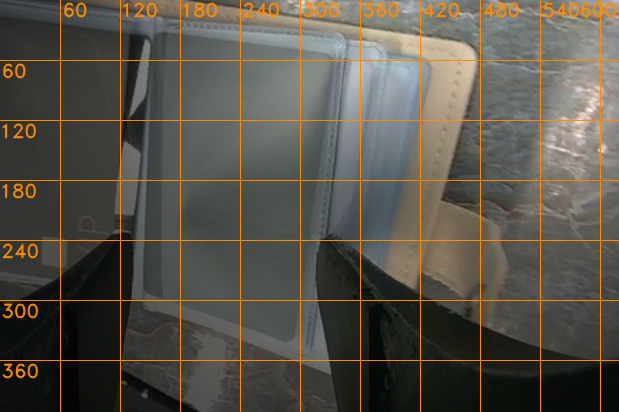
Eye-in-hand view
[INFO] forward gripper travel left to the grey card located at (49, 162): 0.035 m
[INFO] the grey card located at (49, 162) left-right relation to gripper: Left
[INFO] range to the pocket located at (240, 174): 0.158 m
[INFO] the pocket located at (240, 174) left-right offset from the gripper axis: Right: 0.005 m
